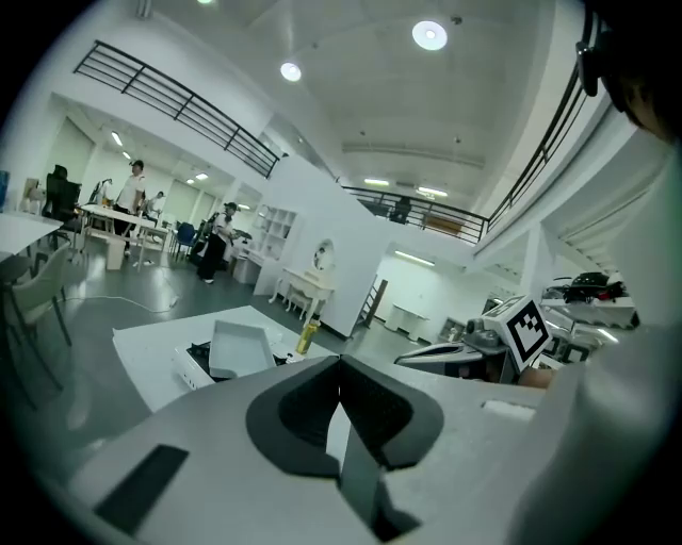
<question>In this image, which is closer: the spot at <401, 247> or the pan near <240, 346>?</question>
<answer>the pan near <240, 346></answer>
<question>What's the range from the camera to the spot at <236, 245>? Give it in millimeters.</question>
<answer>3507 mm</answer>
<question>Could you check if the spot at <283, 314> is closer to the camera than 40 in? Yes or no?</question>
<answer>no</answer>
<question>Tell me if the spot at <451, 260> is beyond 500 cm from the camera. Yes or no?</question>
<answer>no</answer>
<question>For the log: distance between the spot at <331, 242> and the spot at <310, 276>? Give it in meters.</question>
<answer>0.752 m</answer>
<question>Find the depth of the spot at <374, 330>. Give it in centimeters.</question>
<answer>388.0 cm</answer>
